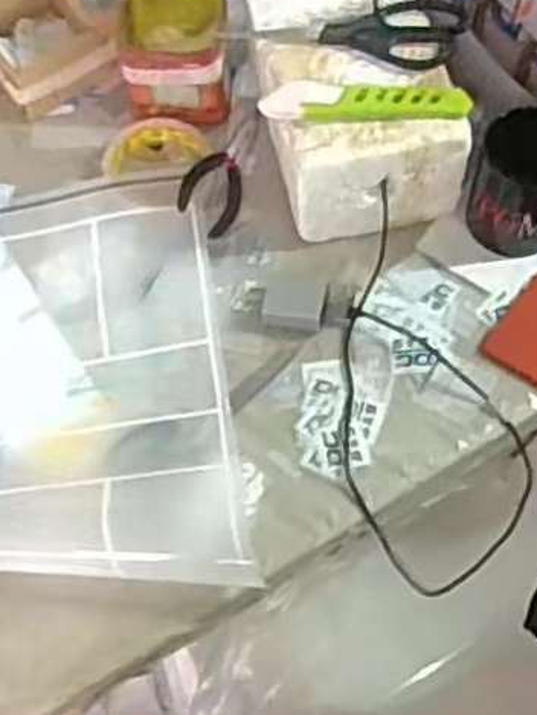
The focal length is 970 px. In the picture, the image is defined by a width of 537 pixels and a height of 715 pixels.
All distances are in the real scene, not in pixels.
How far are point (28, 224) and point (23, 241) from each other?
1.9cm

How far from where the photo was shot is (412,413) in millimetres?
746

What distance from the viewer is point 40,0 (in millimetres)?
916

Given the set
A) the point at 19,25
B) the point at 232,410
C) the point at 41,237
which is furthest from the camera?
the point at 19,25

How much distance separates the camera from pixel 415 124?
737 millimetres

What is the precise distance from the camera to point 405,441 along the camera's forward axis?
0.736 metres

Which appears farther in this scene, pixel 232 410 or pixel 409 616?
pixel 409 616

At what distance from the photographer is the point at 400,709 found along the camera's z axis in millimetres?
835

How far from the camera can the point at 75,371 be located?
0.773 meters

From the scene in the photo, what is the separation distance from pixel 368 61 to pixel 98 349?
317mm

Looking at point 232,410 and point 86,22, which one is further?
point 86,22

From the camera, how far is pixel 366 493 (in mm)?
719

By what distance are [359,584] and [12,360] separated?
1.267 ft

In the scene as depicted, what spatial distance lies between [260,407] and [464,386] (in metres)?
0.161

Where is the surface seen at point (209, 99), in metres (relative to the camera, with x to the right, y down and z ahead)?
(-0.051, -0.229, 0.858)

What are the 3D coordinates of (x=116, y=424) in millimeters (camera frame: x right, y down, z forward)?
(-115, 51, 752)

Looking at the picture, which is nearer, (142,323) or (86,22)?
(142,323)

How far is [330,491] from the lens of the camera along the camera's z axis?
71.8 centimetres

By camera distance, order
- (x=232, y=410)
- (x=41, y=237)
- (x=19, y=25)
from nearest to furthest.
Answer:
1. (x=232, y=410)
2. (x=41, y=237)
3. (x=19, y=25)

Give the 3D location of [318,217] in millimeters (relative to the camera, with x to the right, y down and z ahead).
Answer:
(41, -114, 779)

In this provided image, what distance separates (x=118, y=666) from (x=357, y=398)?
26.3 cm

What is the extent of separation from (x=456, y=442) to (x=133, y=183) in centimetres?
37.1

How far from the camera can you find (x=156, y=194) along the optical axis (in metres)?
0.872
